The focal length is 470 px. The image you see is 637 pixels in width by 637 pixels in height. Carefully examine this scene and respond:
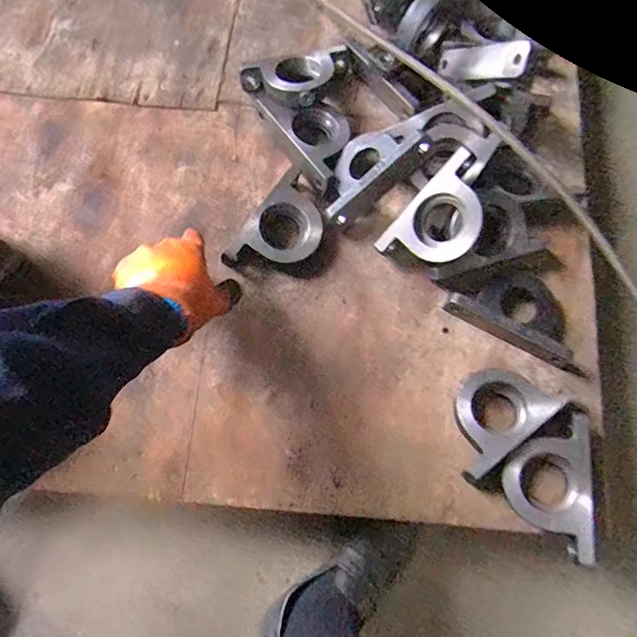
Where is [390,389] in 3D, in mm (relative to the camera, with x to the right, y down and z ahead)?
(87, 86, 572)

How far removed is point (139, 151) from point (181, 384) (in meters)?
0.327

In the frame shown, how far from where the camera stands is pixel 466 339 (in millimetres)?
589

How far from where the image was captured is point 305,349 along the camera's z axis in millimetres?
582

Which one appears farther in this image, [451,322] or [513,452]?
[451,322]

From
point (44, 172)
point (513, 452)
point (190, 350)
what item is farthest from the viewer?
point (44, 172)

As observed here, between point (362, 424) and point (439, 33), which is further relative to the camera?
point (439, 33)

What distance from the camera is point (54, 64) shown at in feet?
2.234

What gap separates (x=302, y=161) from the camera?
620mm

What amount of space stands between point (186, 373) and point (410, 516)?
30.5 centimetres

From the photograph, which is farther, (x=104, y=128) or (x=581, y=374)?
(x=104, y=128)

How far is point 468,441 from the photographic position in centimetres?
53.4

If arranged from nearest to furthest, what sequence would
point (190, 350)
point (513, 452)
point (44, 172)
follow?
1. point (513, 452)
2. point (190, 350)
3. point (44, 172)

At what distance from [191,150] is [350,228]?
245 mm

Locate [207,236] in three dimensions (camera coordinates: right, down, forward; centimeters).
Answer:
(-14.3, -10.6, 61.2)

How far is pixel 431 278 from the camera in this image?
595 mm

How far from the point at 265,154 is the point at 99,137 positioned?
0.234m

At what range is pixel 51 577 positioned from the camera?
46.8 cm

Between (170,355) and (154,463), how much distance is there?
12.4 cm

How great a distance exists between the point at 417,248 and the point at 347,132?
7.56 inches

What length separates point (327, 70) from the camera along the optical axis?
2.029ft

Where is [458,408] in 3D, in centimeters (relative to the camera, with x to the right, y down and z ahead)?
(16.0, 10.3, 54.5)

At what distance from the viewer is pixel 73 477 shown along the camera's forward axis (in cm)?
50.5
